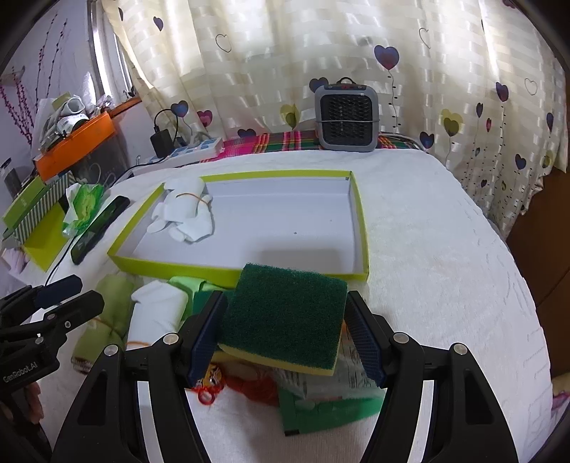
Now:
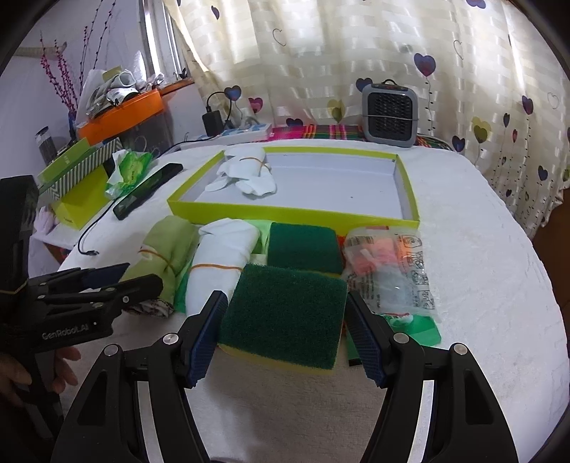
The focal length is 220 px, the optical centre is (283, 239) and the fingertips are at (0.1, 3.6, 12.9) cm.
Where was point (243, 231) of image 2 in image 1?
[168, 300]
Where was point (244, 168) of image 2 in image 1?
[179, 208]
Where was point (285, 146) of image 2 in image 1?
[225, 174]
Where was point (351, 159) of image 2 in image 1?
[297, 182]
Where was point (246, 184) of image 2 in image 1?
[179, 230]
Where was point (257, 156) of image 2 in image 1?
[194, 190]
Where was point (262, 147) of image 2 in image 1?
[201, 176]
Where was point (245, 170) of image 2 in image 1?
[179, 211]
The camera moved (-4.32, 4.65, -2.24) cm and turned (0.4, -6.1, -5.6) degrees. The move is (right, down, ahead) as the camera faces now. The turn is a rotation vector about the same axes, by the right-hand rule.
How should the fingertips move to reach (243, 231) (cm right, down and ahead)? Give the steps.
Match in image 1: (168, 300)
Lens distortion: too large to triangulate
Depth ≈ 17.9 cm
Right of the camera = (x - centre x) × depth / focal length = (243 - 283) × 17.9 / 220 = -3.3 cm
Down from the camera = (y - centre y) × depth / focal length = (231 - 239) × 17.9 / 220 = -0.7 cm
From the fingertips = (right, down, depth) - fingertips = (-3.3, -0.7, 17.9) - (0.1, 3.6, 12.9) = (-3.4, -4.3, 5.0) cm
Between the fingers? no
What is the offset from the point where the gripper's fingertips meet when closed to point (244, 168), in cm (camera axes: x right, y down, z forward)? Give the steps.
Match in image 1: (179, 208)
Lens distortion: too large to triangulate
Depth ≈ 27.2 cm
Right of the camera ≈ -5.0 cm
Down from the camera ≈ -9.2 cm
From the fingertips = (right, down, depth) - fingertips = (-5.0, -9.2, 27.2) - (0.1, 3.6, 12.9) = (-5.1, -12.8, 14.3) cm
Between the fingers? no
